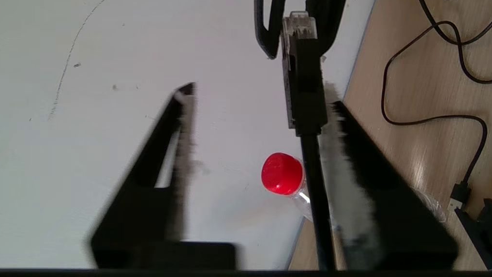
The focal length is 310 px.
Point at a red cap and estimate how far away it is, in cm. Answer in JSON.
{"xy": [282, 169], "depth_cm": 24.5}
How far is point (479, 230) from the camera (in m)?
0.278
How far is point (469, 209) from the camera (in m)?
0.305
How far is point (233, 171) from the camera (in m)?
0.441
